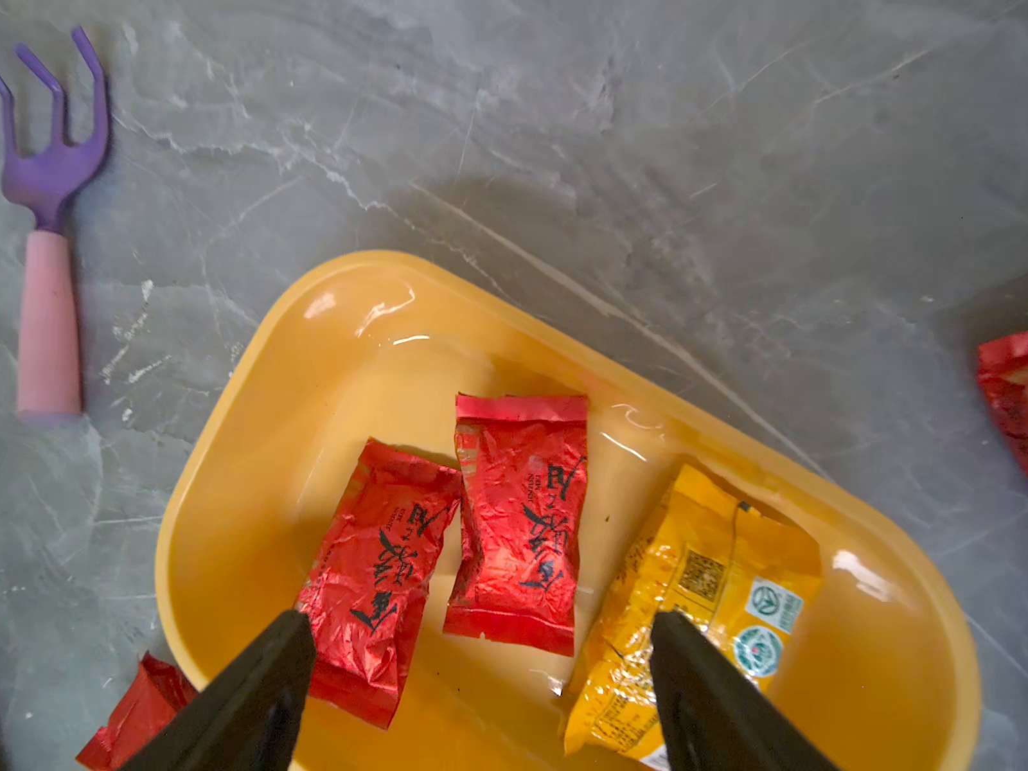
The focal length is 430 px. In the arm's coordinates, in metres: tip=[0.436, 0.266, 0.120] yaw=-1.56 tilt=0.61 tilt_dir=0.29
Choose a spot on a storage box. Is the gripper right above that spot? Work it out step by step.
Storage box: at (243, 434)
Spot straight below the gripper: (512, 552)
Error right in the picture ≈ -0.106 m
Error up in the picture ≈ 0.042 m
Picture right, in the arm's axes = (cos(yaw), sin(yaw)) = (cos(-1.56), sin(-1.56)) = (0.011, -1.000)
Picture up, in the arm's axes = (-sin(yaw), cos(yaw)) = (1.000, 0.011)
Move = error right * picture right + error up * picture up = -0.106 * (0.011, -1.000) + 0.042 * (1.000, 0.011) = (0.041, 0.106) m
Target = tip + move = (0.436, 0.266) + (0.041, 0.106) = (0.477, 0.372) m
Length of the move = sqrt(0.041^2 + 0.106^2) = 0.114 m
Lined up (within 0.02 m)? 0.114 >= 0.02, so no
